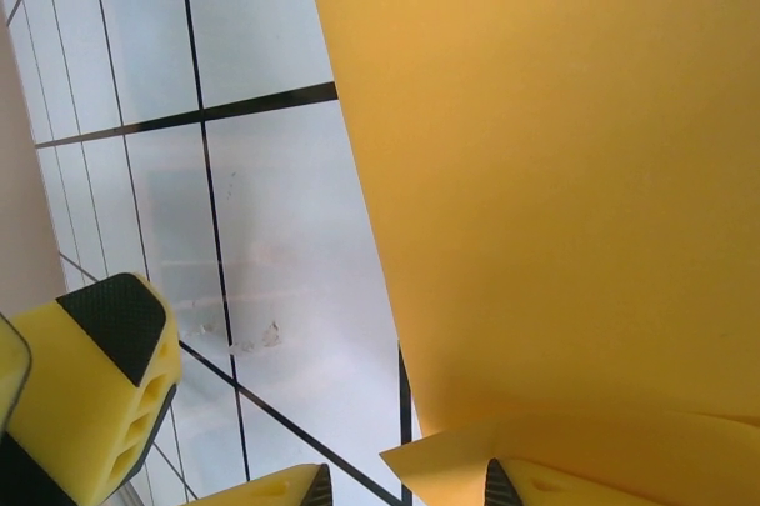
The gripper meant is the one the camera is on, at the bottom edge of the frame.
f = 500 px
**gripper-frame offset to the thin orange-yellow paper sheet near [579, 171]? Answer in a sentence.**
2.4 cm to the right, 5.8 cm up and 0.4 cm forward to get there.

